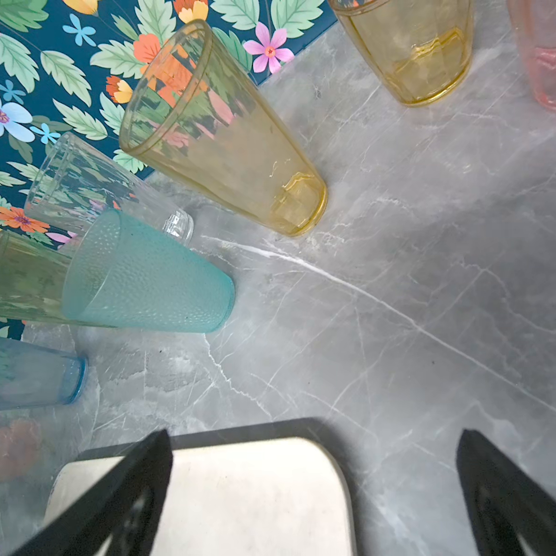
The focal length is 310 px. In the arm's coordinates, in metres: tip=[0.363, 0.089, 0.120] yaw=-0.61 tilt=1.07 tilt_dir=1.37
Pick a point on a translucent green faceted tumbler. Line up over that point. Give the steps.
Translucent green faceted tumbler: at (138, 281)
Going straight down, the gripper lands at: (420, 442)
Error right in the picture ≈ -0.149 m
Error up in the picture ≈ 0.095 m
Picture right, in the arm's axes = (cos(yaw), sin(yaw)) = (cos(-0.61), sin(-0.61)) = (0.820, -0.573)
Picture up, in the arm's axes = (-sin(yaw), cos(yaw)) = (0.573, 0.820)
Move = error right · picture right + error up · picture up = -0.149 · (0.820, -0.573) + 0.095 · (0.573, 0.820) = (-0.068, 0.163) m
Target = tip + move = (0.363, 0.089) + (-0.068, 0.163) = (0.295, 0.252) m
Length of the move = √((-0.068)² + 0.163²) = 0.177 m
Lined up before moving (within 0.02 m)? 0.177 ≥ 0.02, so no
